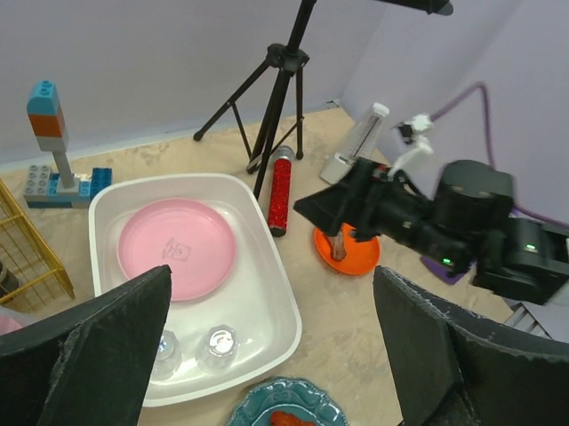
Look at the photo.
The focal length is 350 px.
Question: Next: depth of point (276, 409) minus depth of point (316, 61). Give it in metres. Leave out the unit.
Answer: -0.360

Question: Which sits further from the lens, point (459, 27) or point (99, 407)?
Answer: point (459, 27)

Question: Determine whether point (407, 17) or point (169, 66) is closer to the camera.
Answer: point (169, 66)

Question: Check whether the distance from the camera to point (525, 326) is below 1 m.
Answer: Yes

